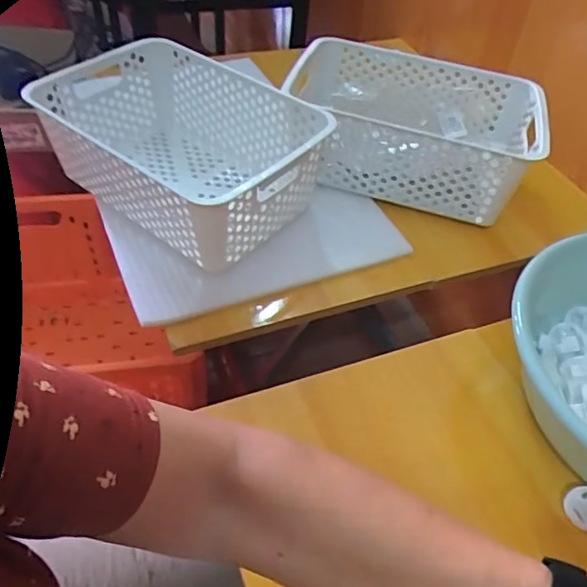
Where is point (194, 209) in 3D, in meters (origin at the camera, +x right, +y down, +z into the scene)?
(-0.090, -0.077, 0.497)

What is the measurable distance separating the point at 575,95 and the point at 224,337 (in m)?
0.858

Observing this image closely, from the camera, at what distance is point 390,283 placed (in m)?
0.603

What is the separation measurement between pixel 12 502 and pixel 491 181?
56.0 cm

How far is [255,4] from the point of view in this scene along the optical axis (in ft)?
3.414

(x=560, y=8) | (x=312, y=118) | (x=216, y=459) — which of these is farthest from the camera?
(x=560, y=8)

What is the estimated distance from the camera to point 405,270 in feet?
1.989

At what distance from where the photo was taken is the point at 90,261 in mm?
1040

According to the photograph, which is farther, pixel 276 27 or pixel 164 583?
pixel 276 27

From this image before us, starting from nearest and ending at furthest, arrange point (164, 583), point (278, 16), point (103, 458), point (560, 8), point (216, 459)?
point (103, 458) < point (216, 459) < point (164, 583) < point (560, 8) < point (278, 16)

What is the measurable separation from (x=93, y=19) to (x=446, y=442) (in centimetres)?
149.7

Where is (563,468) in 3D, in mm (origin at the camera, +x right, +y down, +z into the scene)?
(233, 152, 472)

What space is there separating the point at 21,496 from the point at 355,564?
0.155 metres

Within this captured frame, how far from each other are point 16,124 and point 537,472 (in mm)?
877

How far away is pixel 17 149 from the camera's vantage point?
928mm

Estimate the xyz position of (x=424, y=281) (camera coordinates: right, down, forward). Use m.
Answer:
(0.146, -0.013, 0.607)

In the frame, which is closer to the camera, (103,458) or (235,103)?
(103,458)

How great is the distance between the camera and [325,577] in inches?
10.69

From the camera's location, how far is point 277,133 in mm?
631

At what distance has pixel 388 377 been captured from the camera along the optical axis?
0.533 m

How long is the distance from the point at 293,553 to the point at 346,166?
0.484 meters

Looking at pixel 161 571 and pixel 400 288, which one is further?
pixel 400 288

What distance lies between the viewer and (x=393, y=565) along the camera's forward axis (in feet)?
0.855
